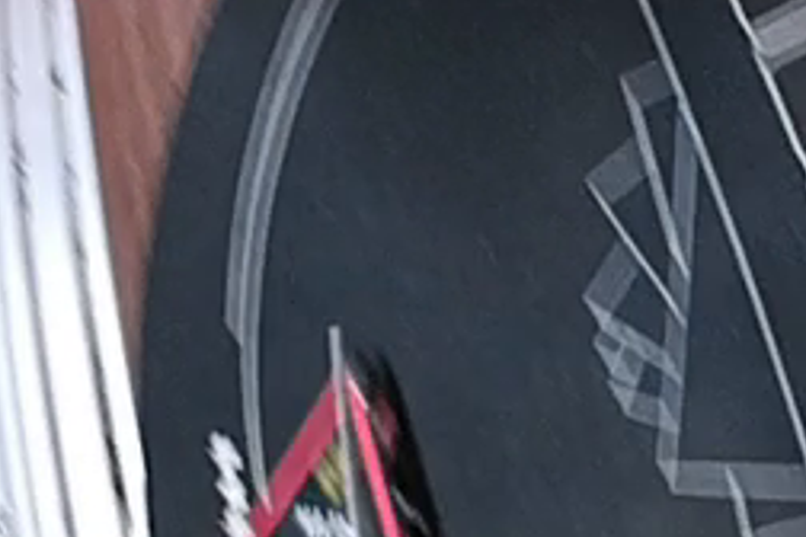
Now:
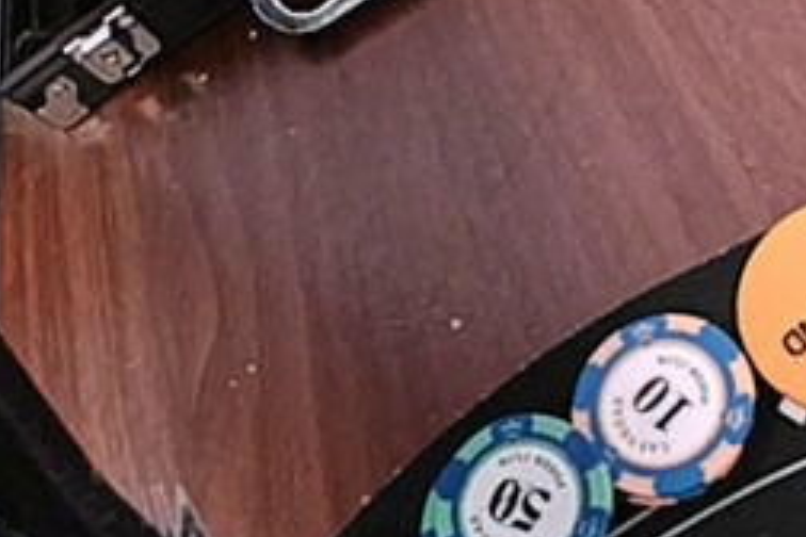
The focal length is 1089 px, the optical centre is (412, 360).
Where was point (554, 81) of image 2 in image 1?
out of view
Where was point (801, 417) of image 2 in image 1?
out of view
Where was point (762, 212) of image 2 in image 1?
out of view
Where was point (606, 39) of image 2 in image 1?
out of view
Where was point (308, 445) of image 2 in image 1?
out of view
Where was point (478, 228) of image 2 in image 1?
out of view
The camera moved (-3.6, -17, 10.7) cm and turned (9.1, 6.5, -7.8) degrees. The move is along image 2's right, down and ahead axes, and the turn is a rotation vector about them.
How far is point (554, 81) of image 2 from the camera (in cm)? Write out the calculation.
Same point in image 1: out of view, so can't triangulate
Estimated depth ≈ 27.8 cm
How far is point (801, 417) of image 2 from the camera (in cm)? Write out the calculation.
Same point in image 1: out of view, so can't triangulate
Estimated depth ≈ 21.3 cm
